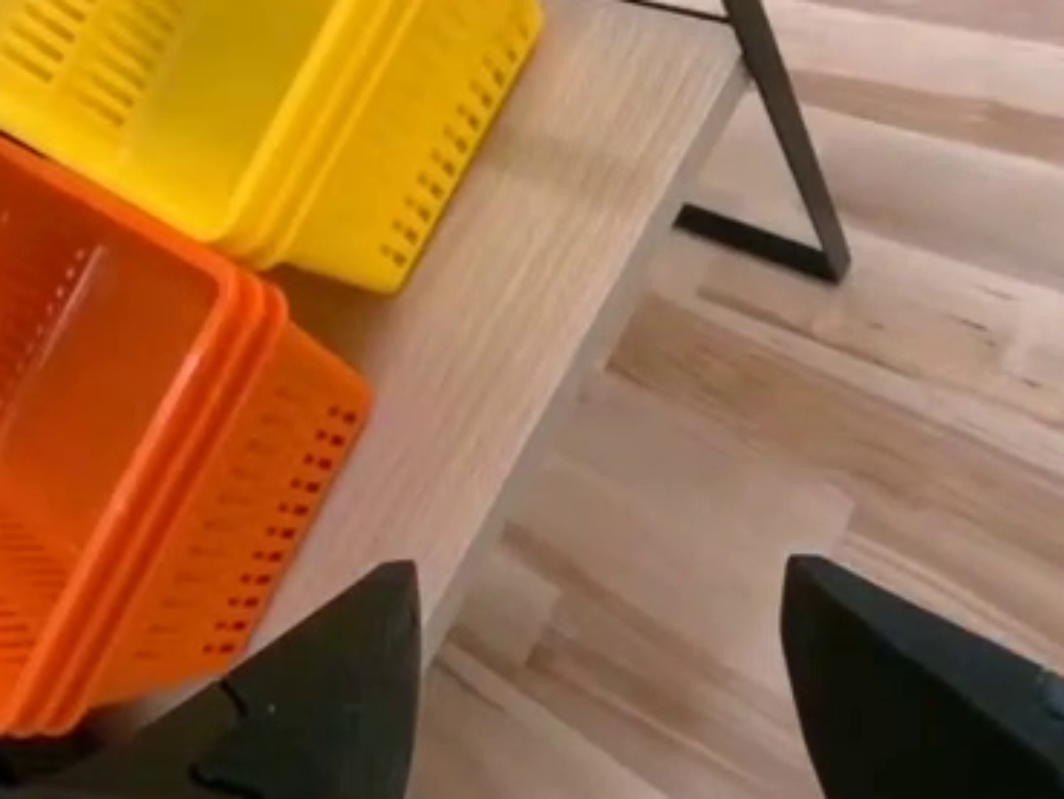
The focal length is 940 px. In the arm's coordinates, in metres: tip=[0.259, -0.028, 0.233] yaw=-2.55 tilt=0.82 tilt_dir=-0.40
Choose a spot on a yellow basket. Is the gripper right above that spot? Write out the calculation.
Yellow basket: pixel (258, 64)
Where the gripper would land: (926, 683)
Offset right in the image ~ -0.156 m
Offset up in the image ~ 0.191 m
Image right, in the arm's axes = (cos(yaw), sin(yaw)) = (cos(-2.55), sin(-2.55)) = (-0.830, -0.558)
Image up, in the arm's axes = (-sin(yaw), cos(yaw)) = (0.558, -0.830)
Move = offset right * image right + offset up * image up = -0.156 * (-0.830, -0.558) + 0.191 * (0.558, -0.830) = (0.236, -0.071) m
New position = tip + move = (0.259, -0.028) + (0.236, -0.071) = (0.495, -0.099) m
Length of the move = sqrt(0.236**2 + (-0.071)**2) = 0.246 m
Lined up (within 0.02 m)? 0.246 >= 0.02, so no
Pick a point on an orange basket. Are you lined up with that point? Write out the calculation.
Orange basket: pixel (73, 419)
Where the gripper would land: (926, 683)
Offset right in the image ~ -0.225 m
Offset up in the image ~ 0.080 m
Image right, in the arm's axes = (cos(yaw), sin(yaw)) = (cos(-2.55), sin(-2.55)) = (-0.830, -0.558)
Image up, in the arm's axes = (-sin(yaw), cos(yaw)) = (0.558, -0.830)
Move = offset right * image right + offset up * image up = -0.225 * (-0.830, -0.558) + 0.080 * (0.558, -0.830) = (0.231, 0.059) m
New position = tip + move = (0.259, -0.028) + (0.231, 0.059) = (0.490, 0.031) m
Length of the move = sqrt(0.231**2 + 0.059**2) = 0.238 m
Lined up (within 0.02 m)? 0.238 >= 0.02, so no
